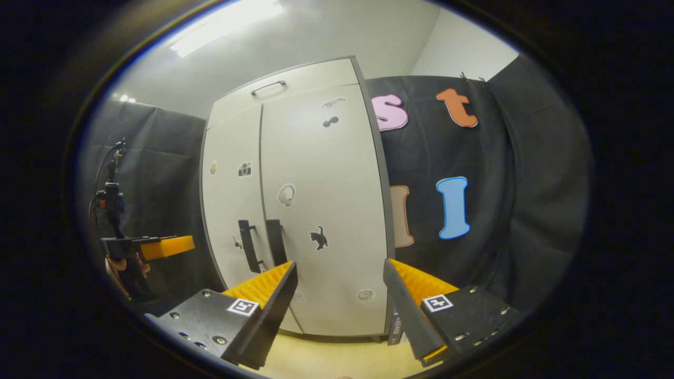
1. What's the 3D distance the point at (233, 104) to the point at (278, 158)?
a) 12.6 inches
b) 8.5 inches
a) 12.6 inches
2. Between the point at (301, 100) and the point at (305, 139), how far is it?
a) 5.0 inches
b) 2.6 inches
a) 5.0 inches
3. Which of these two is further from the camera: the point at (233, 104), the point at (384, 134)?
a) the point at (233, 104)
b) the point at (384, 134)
b) the point at (384, 134)
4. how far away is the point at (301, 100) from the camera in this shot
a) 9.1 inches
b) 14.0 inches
b) 14.0 inches
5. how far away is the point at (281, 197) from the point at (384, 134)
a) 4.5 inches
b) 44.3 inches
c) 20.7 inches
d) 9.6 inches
c) 20.7 inches
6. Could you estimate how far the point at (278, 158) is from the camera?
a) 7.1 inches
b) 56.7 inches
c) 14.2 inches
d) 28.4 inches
c) 14.2 inches
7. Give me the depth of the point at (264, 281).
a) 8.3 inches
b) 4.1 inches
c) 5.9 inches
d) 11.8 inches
b) 4.1 inches
